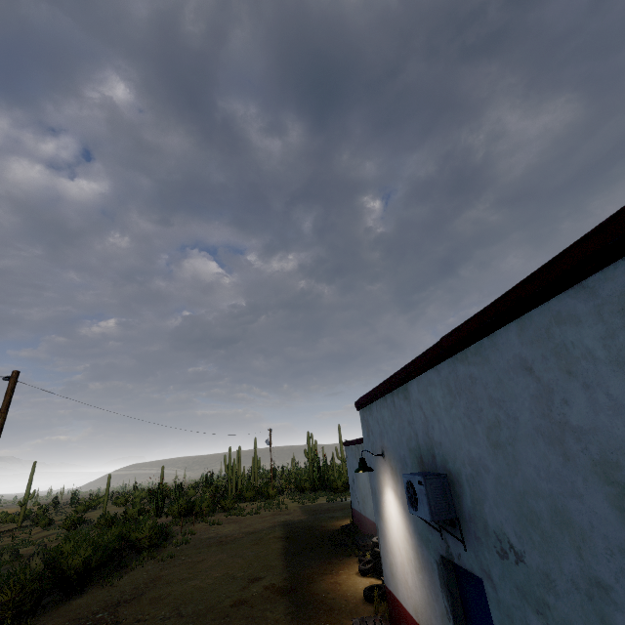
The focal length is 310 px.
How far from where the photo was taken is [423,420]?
204 inches

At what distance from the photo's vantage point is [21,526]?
1886 inches

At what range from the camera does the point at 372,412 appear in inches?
311

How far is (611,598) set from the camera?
2316mm

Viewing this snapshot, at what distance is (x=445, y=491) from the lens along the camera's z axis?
14.3 ft

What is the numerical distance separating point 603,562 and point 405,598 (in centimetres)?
546

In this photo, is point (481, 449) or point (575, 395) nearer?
point (575, 395)

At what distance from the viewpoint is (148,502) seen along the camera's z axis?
6172 centimetres

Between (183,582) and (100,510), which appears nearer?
(183,582)

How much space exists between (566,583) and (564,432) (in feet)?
4.32

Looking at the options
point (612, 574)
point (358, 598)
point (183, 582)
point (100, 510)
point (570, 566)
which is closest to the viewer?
point (612, 574)

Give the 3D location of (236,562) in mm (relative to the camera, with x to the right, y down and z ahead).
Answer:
(-3147, 10373, 12992)

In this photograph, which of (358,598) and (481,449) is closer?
(481,449)

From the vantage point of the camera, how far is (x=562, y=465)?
2670mm

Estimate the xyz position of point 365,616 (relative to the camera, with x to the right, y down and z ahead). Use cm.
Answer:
(127, 724, 744)

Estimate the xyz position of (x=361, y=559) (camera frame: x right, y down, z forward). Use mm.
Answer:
(1777, 8883, 11258)

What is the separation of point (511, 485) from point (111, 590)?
15.8m

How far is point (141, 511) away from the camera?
35531mm

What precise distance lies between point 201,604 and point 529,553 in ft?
34.5

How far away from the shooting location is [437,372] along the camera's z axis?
4.65 meters

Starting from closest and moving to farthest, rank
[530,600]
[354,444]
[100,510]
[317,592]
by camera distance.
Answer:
[530,600] < [317,592] < [354,444] < [100,510]

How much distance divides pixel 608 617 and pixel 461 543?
2.07 m

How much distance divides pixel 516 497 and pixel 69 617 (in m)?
14.3
